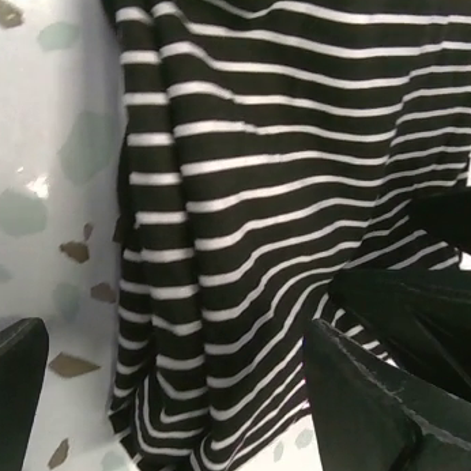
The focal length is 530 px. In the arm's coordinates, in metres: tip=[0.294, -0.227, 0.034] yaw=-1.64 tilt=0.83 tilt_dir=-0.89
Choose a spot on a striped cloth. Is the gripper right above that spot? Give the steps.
Striped cloth: pixel (320, 55)
Going straight down, the gripper lands at: (171, 327)
Error right in the picture ≈ 0.056 m
Error up in the picture ≈ 0.073 m
Picture right, in the arm's axes = (cos(yaw), sin(yaw)) = (cos(-1.64), sin(-1.64)) = (-0.069, -0.998)
Picture up, in the arm's axes = (-sin(yaw), cos(yaw)) = (0.998, -0.069)
Move = error right * picture right + error up * picture up = 0.056 * (-0.069, -0.998) + 0.073 * (0.998, -0.069) = (0.069, -0.061) m
New position = tip + move = (0.294, -0.227) + (0.069, -0.061) = (0.363, -0.288) m
Length of the move = sqrt(0.069^2 + (-0.061)^2) = 0.092 m
Lined up (within 0.02 m)? 0.092 >= 0.02, so no
